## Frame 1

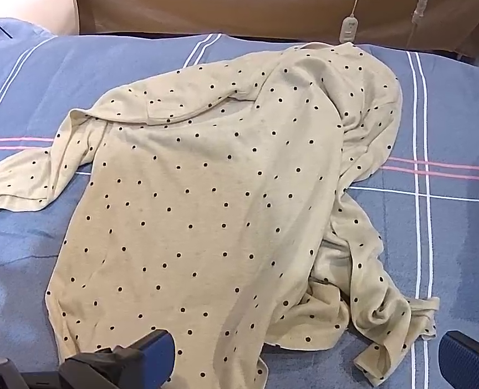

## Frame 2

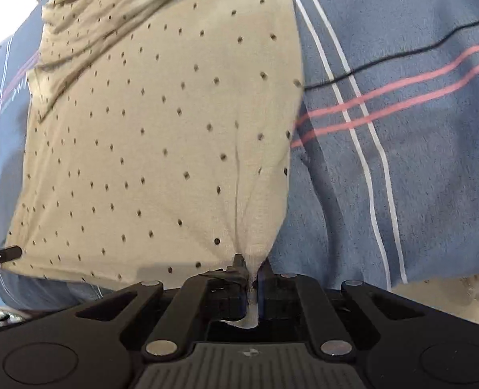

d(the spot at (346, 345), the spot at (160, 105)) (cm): 23.1
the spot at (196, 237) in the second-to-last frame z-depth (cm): 43.2
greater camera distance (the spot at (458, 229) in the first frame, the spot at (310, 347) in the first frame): spot at (458, 229) in the first frame
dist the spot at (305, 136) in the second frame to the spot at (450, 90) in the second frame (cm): 10.5
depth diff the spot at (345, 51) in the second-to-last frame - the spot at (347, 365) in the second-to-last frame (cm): 18.6
